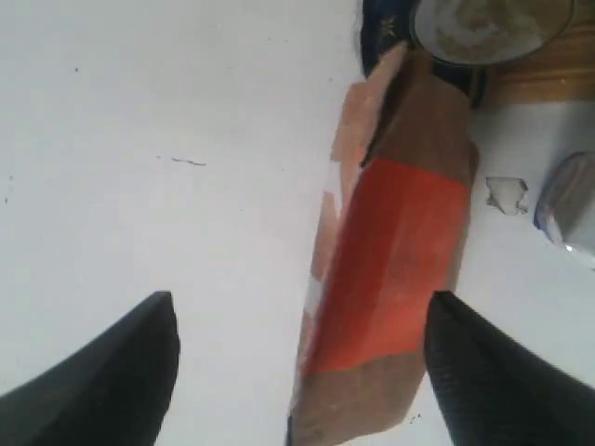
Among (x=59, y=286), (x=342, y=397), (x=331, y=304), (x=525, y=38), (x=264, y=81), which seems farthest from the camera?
(x=59, y=286)

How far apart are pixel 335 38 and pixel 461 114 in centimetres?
15.0

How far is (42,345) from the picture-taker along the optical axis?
399mm

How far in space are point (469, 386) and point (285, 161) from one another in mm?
222

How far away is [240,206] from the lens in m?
0.316

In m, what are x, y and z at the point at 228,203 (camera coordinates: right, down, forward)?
(-0.048, 0.001, 0.320)

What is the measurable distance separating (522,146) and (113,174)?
0.287 m

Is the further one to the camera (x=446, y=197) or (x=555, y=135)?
(x=555, y=135)

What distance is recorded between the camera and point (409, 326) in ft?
0.549

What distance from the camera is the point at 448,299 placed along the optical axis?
110 millimetres

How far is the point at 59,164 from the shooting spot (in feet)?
1.259

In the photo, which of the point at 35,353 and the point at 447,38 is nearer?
the point at 447,38

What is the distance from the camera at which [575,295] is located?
240 millimetres

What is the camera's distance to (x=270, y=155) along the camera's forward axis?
306 mm

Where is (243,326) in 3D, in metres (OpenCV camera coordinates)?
(-0.037, 0.086, 0.319)

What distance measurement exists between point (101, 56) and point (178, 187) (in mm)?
126

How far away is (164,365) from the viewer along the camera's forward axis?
0.351ft

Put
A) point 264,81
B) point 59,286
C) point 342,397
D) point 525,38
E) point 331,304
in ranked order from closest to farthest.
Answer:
1. point 331,304
2. point 342,397
3. point 525,38
4. point 264,81
5. point 59,286

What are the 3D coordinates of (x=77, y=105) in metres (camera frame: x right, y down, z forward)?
(-0.178, -0.079, 0.374)

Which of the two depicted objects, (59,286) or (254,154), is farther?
(59,286)

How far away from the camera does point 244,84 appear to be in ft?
1.026

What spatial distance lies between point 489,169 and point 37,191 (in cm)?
35.7
